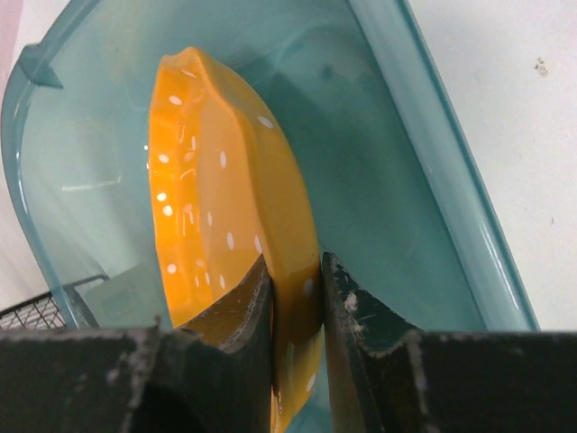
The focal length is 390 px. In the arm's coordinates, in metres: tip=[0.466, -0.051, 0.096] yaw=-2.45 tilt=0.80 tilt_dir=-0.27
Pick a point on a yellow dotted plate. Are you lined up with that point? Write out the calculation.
Yellow dotted plate: pixel (212, 185)
Spot straight below the gripper: (373, 217)
Error right in the image ≈ -0.073 m
Error up in the image ≈ 0.019 m
Image right, in the arm's axes = (cos(yaw), sin(yaw)) = (cos(-2.45), sin(-2.45)) = (-0.770, -0.638)
Image up, in the arm's axes = (-sin(yaw), cos(yaw)) = (0.638, -0.770)
Move = error right × image right + error up × image up = -0.073 × (-0.770, -0.638) + 0.019 × (0.638, -0.770) = (0.068, 0.032) m
New position = tip + move = (0.466, -0.051) + (0.068, 0.032) = (0.534, -0.019) m
Distance to move = √(0.068² + 0.032²) = 0.075 m
Lined up (within 0.02 m)? 0.075 ≥ 0.02, so no
